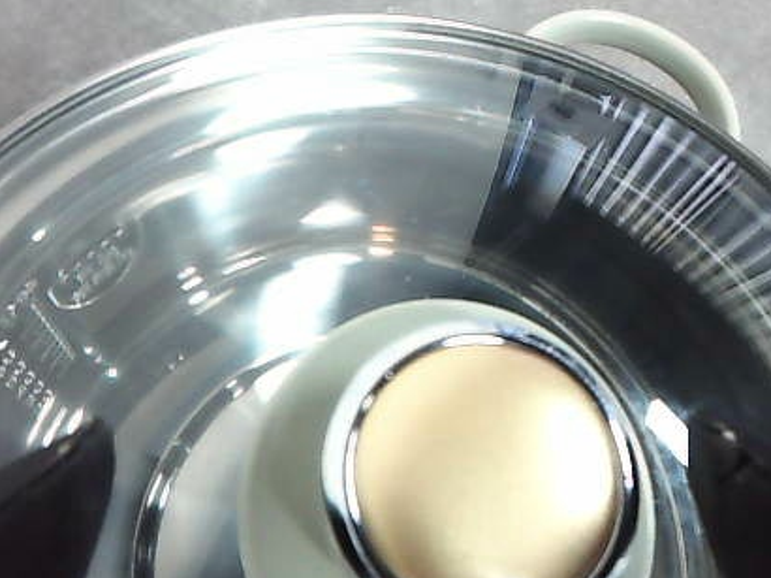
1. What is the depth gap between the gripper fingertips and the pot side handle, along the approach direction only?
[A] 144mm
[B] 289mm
A
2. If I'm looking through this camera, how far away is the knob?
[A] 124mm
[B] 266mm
A
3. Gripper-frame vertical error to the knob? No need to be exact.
down by 3mm
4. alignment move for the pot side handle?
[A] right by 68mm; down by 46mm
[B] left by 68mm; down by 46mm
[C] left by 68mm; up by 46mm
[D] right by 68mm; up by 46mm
D
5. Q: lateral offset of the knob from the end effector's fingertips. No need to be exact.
right by 12mm
